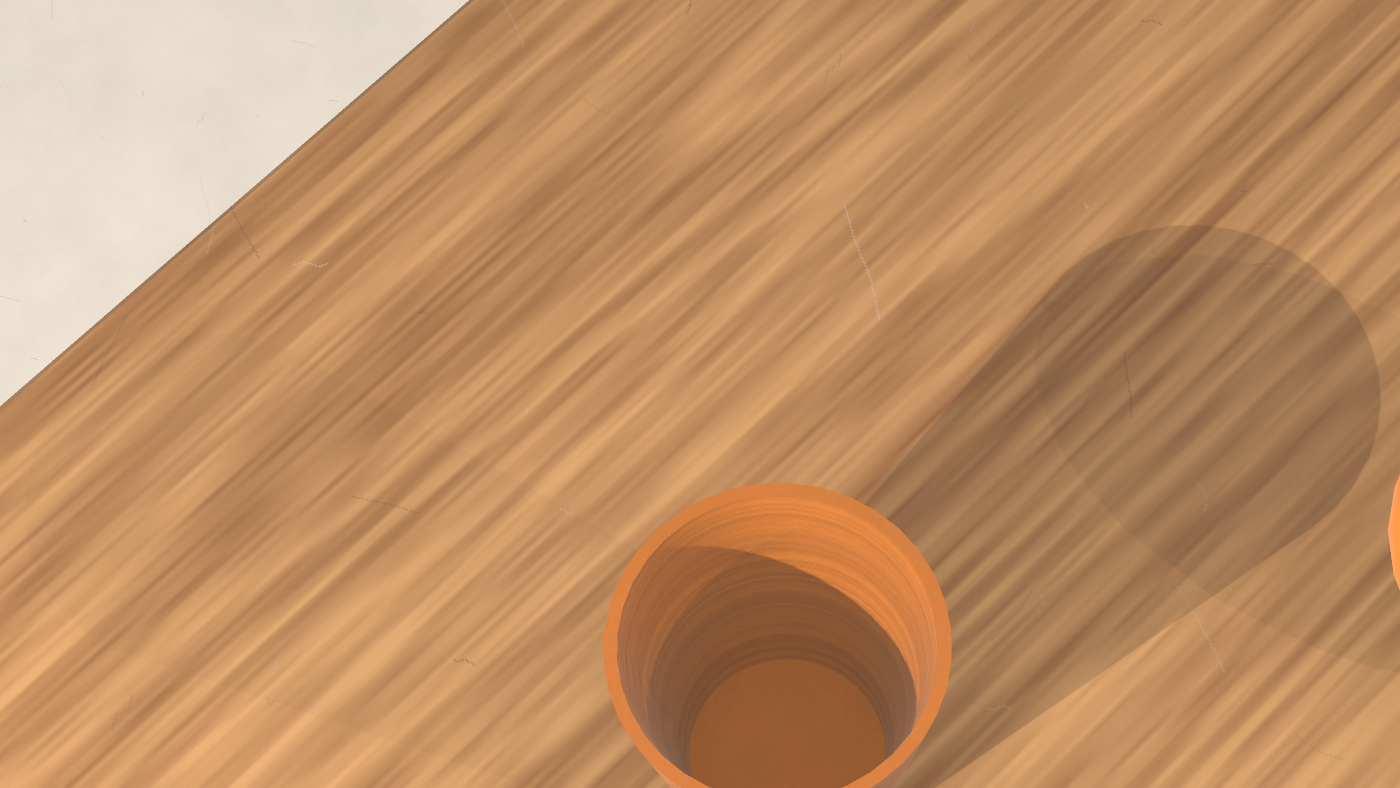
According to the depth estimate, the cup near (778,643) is 79.9 cm from the camera.
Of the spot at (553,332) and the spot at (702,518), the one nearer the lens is the spot at (702,518).
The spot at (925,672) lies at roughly 73.6 cm from the camera.
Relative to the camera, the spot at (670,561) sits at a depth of 74.1 cm.
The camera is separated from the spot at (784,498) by 73.6 cm.
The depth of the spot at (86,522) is 83.4 cm.
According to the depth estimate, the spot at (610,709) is 80.8 cm from the camera.
